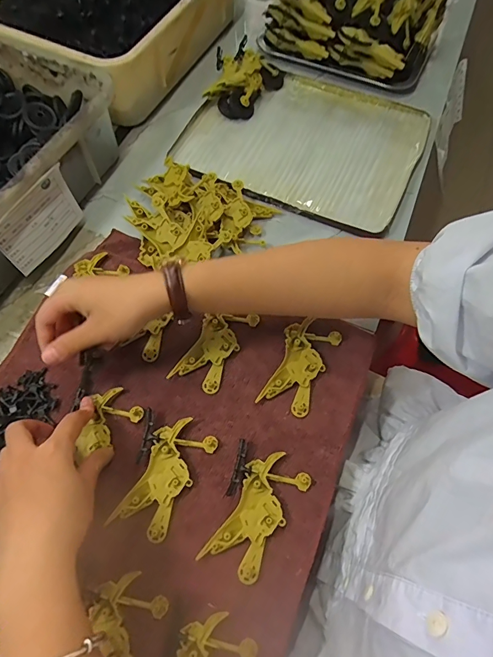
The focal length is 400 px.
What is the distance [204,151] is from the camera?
52.2 cm

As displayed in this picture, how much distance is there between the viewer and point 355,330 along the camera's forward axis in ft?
1.370

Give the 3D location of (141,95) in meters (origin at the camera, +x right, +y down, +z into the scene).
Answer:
(-0.136, -0.302, 0.516)

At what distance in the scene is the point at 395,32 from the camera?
54.0 cm

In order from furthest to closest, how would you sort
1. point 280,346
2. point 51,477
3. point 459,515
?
point 280,346
point 51,477
point 459,515

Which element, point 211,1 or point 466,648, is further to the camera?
point 211,1

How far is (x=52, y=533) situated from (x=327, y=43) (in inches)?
25.84

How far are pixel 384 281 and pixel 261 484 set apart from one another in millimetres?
199

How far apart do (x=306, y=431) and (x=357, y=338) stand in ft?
0.366

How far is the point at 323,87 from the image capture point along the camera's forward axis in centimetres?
58.2

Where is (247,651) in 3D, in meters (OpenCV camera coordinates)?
(0.001, 0.241, 0.297)

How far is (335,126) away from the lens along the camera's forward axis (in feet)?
1.795

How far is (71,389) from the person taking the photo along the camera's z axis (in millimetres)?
388

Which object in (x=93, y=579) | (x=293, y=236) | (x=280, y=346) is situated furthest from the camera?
(x=293, y=236)

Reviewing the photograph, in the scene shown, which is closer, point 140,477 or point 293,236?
point 140,477

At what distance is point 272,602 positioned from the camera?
31.2 cm

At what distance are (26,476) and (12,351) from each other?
0.562ft

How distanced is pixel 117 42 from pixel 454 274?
61.3cm

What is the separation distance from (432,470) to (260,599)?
0.177 m

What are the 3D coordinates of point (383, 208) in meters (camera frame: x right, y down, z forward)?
(0.171, -0.150, 0.497)

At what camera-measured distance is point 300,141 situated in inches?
20.62

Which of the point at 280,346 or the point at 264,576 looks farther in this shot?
the point at 280,346

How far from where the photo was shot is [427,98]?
0.590 meters
